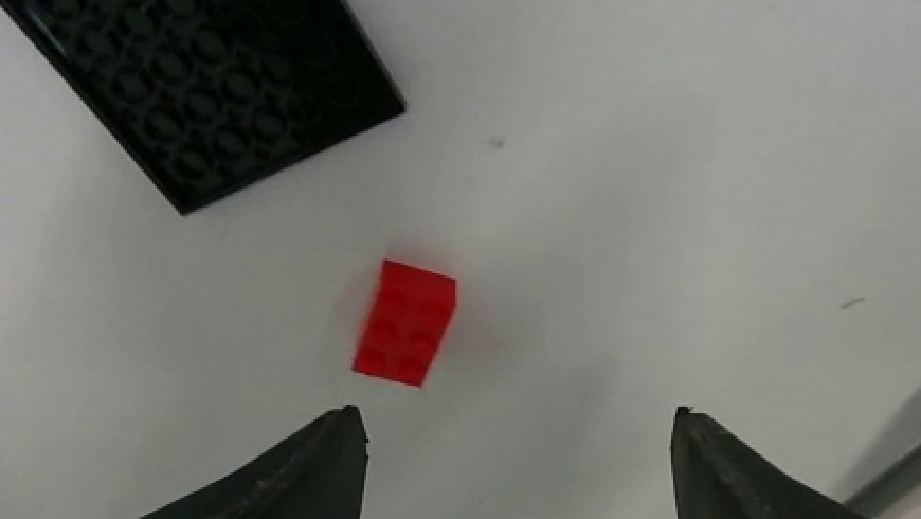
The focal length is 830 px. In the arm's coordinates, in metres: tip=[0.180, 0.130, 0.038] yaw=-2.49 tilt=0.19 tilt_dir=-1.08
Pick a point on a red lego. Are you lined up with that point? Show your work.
Red lego: pixel (416, 299)
Going straight down, the gripper lands at: (515, 300)
Error right in the picture ≈ -0.020 m
Error up in the picture ≈ 0.007 m
Picture right, in the arm's axes = (cos(yaw), sin(yaw)) = (cos(-2.49), sin(-2.49)) = (-0.795, -0.606)
Picture up, in the arm's axes = (-sin(yaw), cos(yaw)) = (0.606, -0.795)
Move = error right × picture right + error up × picture up = -0.020 × (-0.795, -0.606) + 0.007 × (0.606, -0.795) = (0.020, 0.007) m
Goal = tip + move = (0.180, 0.130) + (0.020, 0.007) = (0.200, 0.137) m
Length of the move = √(0.020² + 0.007²) = 0.021 m
Lined up (within 0.02 m)? 0.021 ≥ 0.02, so no
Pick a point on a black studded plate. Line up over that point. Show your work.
Black studded plate: pixel (187, 7)
Going straight down, the gripper lands at: (515, 300)
Error right in the picture ≈ -0.051 m
Error up in the picture ≈ 0.065 m
Picture right, in the arm's axes = (cos(yaw), sin(yaw)) = (cos(-2.49), sin(-2.49)) = (-0.795, -0.606)
Picture up, in the arm's axes = (-sin(yaw), cos(yaw)) = (0.606, -0.795)
Move = error right × picture right + error up × picture up = -0.051 × (-0.795, -0.606) + 0.065 × (0.606, -0.795) = (0.080, -0.021) m
Goal = tip + move = (0.180, 0.130) + (0.080, -0.021) = (0.260, 0.109) m
Length of the move = √(0.080² + (-0.021)²) = 0.083 m
Lined up to begin with (within 0.02 m)? 0.083 ≥ 0.02, so no
